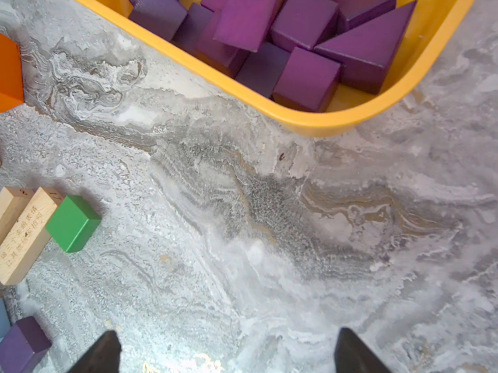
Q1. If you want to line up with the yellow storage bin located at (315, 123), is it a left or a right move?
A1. right

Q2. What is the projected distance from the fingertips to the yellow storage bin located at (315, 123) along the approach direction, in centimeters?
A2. around 6.6 cm

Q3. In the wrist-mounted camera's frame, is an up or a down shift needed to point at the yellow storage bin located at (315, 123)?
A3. up

